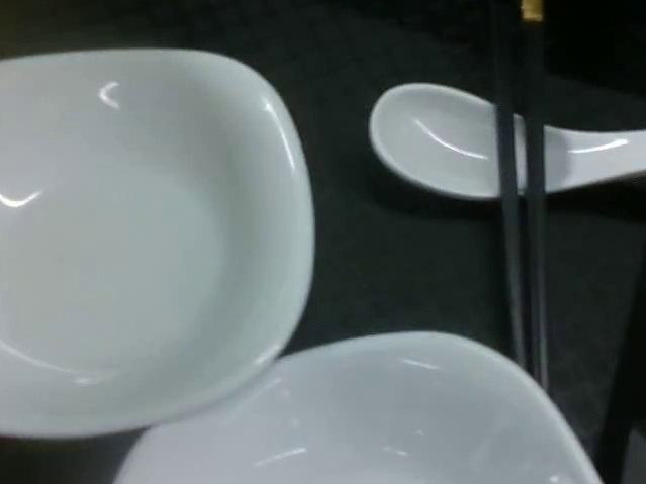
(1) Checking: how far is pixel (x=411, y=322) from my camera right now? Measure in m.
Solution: About 0.303 meters
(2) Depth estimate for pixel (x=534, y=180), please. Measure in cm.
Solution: About 31.5 centimeters
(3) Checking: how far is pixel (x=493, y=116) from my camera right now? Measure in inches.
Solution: About 12.8 inches
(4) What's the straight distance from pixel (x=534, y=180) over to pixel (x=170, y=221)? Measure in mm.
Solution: About 126 millimeters
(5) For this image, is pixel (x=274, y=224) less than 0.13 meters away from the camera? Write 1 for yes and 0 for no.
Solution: 0
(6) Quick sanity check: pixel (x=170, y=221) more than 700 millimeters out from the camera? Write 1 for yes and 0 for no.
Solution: 0
